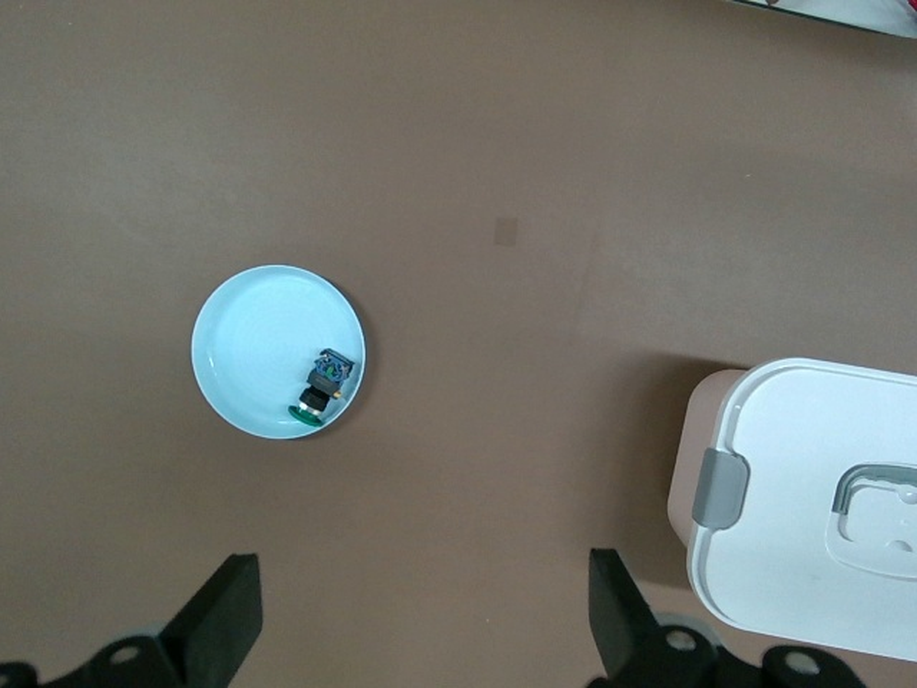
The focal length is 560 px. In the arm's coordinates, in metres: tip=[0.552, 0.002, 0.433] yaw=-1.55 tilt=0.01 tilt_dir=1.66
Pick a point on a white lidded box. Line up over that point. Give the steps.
White lidded box: at (817, 502)
Where the gripper would land: (459, 371)
Error right in the picture ≈ 0.296 m
Error up in the picture ≈ -0.094 m
Picture right, in the arm's axes = (cos(yaw), sin(yaw)) = (cos(-1.55), sin(-1.55)) = (0.021, -1.000)
Picture up, in the arm's axes = (-sin(yaw), cos(yaw)) = (1.000, 0.021)
Move = error right * picture right + error up * picture up = 0.296 * (0.021, -1.000) + (-0.094) * (1.000, 0.021) = (-0.088, -0.298) m
Goal = tip + move = (0.552, 0.002) + (-0.088, -0.298) = (0.464, -0.296) m
Distance to move = sqrt((-0.088)^2 + (-0.298)^2) = 0.311 m
Lined up to begin with (within 0.02 m)? 0.311 >= 0.02, so no
